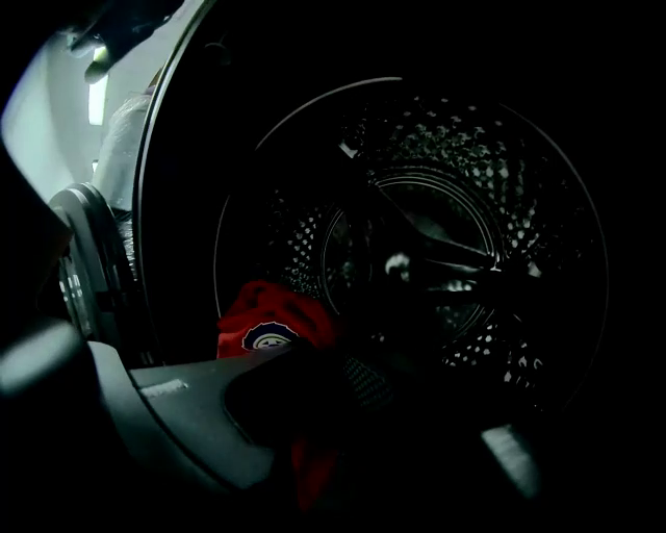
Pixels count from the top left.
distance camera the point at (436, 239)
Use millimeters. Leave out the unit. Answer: 329
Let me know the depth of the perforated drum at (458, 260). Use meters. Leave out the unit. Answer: 0.312
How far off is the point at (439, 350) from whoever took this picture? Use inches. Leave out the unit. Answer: 13.8
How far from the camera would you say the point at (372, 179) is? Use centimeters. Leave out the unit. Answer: 39.4
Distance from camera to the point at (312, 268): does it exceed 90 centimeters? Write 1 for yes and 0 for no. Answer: 0
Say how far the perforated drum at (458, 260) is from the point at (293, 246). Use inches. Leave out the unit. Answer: 16.6
